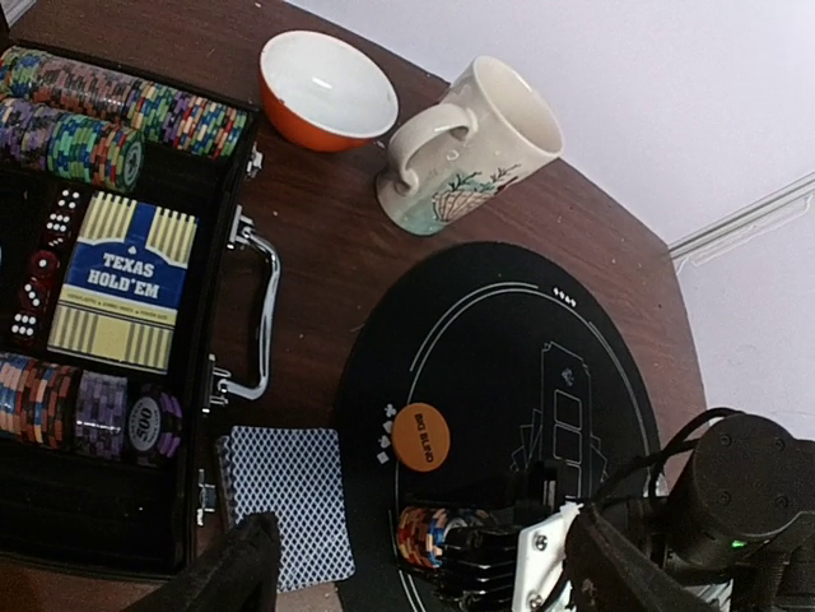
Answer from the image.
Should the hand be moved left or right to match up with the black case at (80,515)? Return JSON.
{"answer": "left"}
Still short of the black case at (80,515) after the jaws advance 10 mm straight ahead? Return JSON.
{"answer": true}
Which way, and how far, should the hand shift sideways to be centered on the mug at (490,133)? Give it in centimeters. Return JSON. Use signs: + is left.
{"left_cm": -4.0}
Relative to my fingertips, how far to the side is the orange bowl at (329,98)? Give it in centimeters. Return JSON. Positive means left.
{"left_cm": 8.2}
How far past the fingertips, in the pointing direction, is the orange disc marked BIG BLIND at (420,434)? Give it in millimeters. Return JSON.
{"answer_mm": 167}
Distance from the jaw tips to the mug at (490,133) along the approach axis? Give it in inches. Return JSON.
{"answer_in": 8.5}
